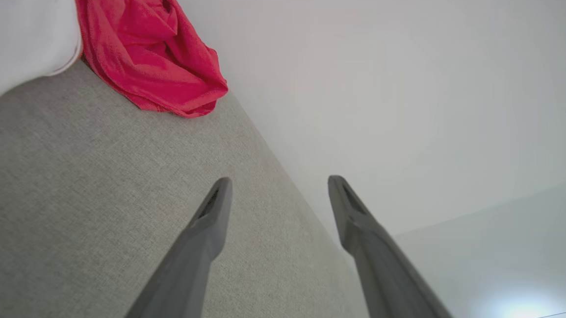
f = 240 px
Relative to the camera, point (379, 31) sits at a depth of 19.1 inches.
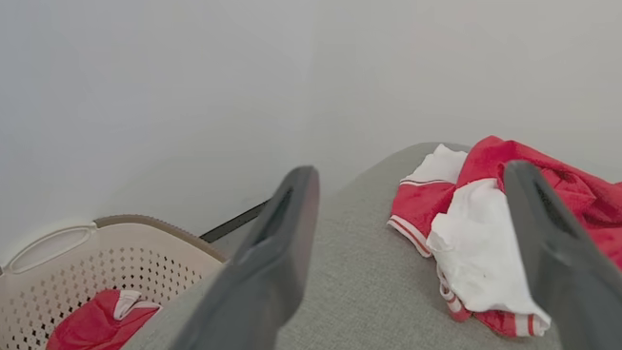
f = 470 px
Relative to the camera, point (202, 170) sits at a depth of 31.9 inches.
